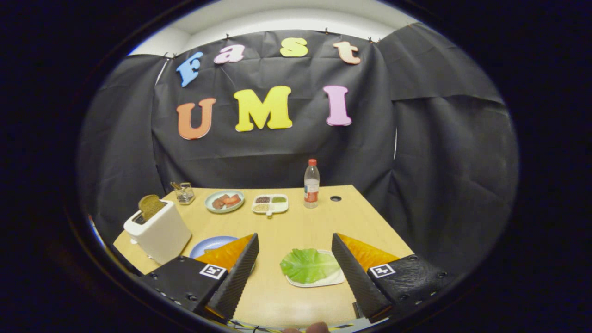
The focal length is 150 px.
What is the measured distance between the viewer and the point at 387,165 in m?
0.94

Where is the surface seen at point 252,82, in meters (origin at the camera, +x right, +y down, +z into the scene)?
(-0.311, -0.653, 0.763)

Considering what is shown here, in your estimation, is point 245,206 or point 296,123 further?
point 296,123

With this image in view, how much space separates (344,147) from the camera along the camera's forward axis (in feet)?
3.08

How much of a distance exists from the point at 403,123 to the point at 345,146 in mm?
468

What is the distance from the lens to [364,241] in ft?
1.30

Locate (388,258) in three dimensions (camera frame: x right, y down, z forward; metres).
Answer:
(0.067, 0.077, 0.077)

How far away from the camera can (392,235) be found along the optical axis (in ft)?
1.27

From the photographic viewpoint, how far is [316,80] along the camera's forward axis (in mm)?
797

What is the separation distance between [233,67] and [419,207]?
163.0 centimetres

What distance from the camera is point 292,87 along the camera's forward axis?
80.1cm

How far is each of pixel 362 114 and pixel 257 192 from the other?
2.825 feet

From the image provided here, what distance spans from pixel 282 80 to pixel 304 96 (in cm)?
19.8

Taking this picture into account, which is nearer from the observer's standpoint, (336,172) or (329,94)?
(329,94)

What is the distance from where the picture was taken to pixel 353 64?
2.492 feet

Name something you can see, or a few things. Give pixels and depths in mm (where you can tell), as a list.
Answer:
- wooden table (300, 222): 528 mm
- bread slice (151, 206)
- white divided dish (270, 204): 634 mm
- white tray (334, 278): 239 mm
- small glass holder (185, 193)
- red cap (312, 163): 578 mm

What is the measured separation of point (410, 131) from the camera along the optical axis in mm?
721

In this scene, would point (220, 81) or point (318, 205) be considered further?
point (220, 81)
